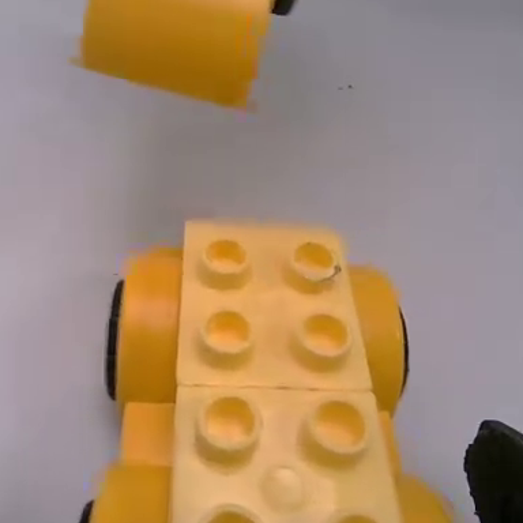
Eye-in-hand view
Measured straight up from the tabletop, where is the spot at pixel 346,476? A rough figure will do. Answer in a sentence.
Its height is 39 mm.
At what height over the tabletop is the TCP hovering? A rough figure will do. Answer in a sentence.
I'd estimate 22 mm.
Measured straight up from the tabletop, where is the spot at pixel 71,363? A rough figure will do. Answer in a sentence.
Its height is 0 mm.
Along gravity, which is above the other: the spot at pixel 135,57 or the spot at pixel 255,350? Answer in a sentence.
The spot at pixel 135,57 is higher.
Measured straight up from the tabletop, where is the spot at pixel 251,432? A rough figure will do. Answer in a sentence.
It's 41 mm up.
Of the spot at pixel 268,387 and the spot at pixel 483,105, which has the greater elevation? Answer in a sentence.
It's the spot at pixel 268,387.
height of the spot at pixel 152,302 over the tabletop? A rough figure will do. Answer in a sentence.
Its height is 32 mm.
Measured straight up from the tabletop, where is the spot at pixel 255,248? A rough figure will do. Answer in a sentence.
Its height is 40 mm.
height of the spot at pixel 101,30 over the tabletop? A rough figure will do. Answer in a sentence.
Its height is 70 mm.
